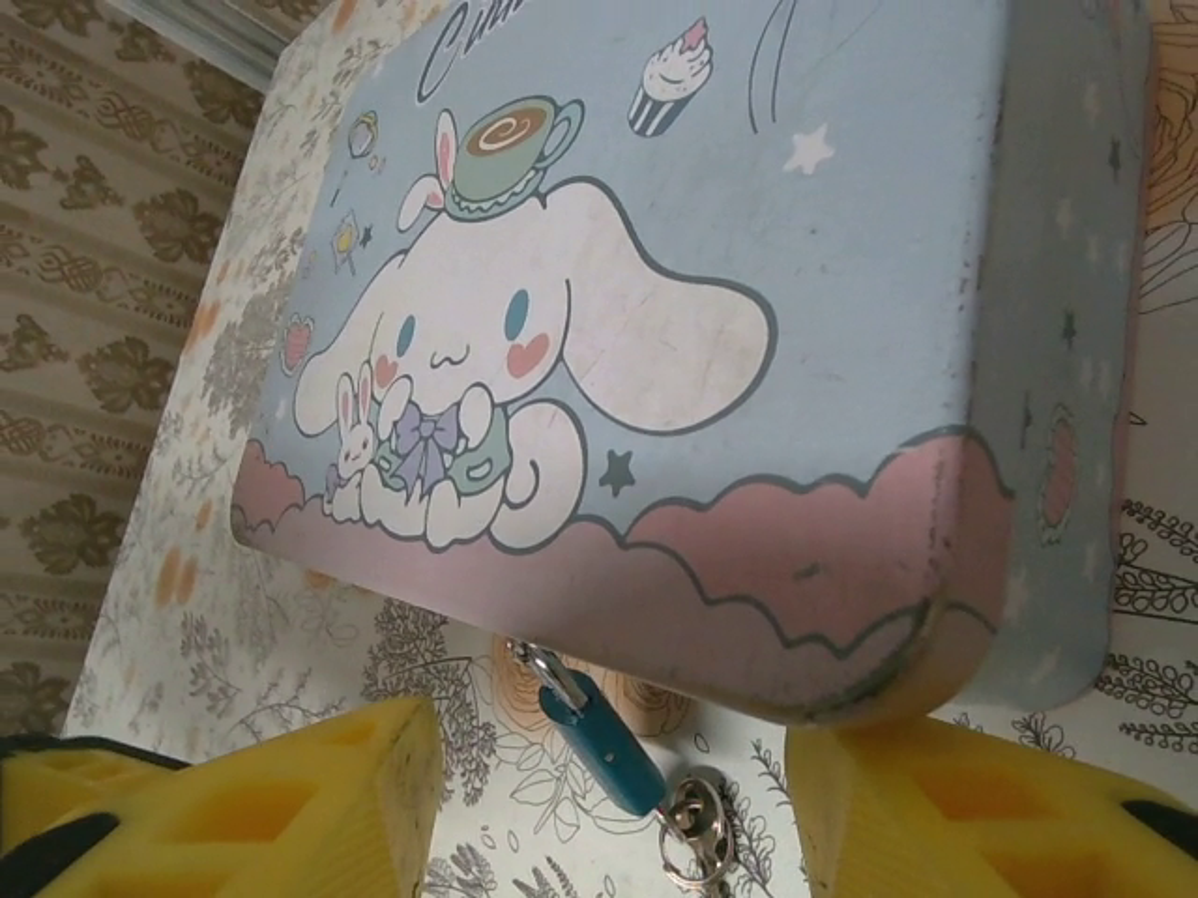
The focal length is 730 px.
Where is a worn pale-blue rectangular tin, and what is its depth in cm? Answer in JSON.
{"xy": [843, 281], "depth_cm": 7.3}
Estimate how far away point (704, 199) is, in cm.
8.9
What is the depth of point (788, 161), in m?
0.082
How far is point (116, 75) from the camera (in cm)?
61.7
